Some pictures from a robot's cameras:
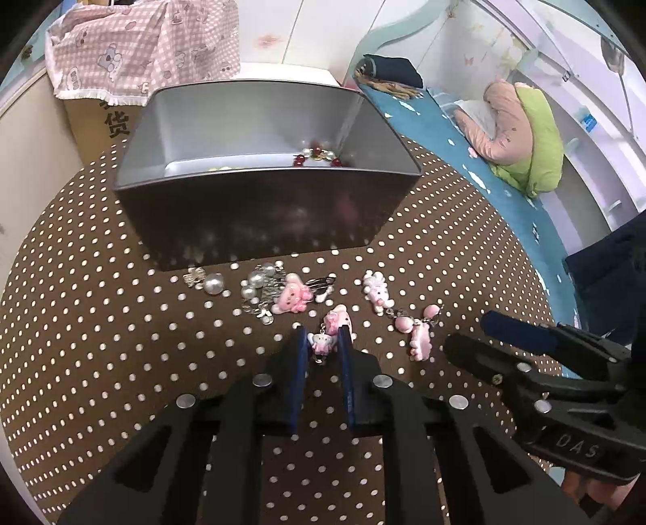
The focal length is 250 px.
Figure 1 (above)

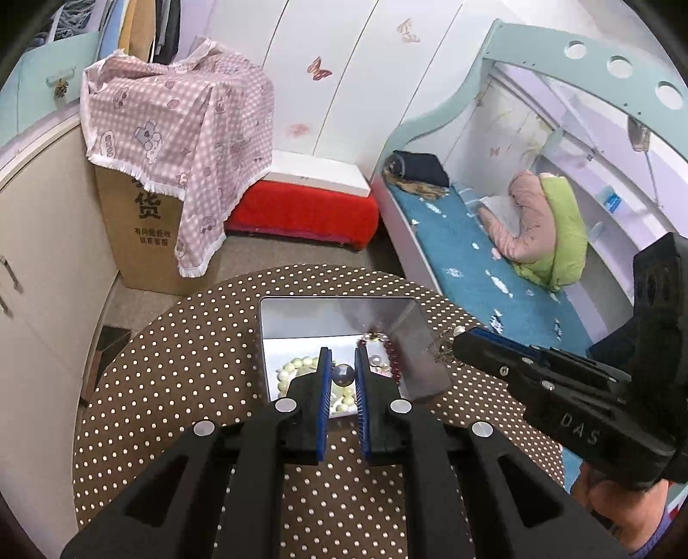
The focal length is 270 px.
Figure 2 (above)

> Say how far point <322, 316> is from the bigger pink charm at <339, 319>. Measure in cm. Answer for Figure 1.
1.3 centimetres
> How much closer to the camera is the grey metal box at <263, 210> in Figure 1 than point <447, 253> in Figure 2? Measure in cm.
94.7 centimetres
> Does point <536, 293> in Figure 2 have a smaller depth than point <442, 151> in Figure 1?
no
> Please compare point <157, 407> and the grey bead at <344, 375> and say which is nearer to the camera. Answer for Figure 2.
the grey bead at <344, 375>
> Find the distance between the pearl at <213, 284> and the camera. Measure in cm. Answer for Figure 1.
12.2 centimetres
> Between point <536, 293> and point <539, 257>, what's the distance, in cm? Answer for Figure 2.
18.9 centimetres
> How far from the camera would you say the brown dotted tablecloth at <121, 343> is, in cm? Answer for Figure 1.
9.9 centimetres
